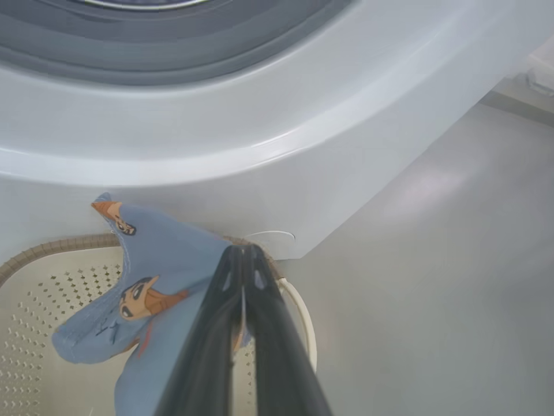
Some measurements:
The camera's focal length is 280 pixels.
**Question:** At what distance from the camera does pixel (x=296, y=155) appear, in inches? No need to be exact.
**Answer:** 10in

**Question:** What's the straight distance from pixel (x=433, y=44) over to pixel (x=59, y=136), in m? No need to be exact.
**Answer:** 0.26m

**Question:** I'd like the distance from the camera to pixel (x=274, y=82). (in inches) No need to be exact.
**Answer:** 8in

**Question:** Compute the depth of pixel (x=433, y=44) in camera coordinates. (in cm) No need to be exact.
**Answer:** 20cm

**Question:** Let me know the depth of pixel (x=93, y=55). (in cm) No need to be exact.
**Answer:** 17cm

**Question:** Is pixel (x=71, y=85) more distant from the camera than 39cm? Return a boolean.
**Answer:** false

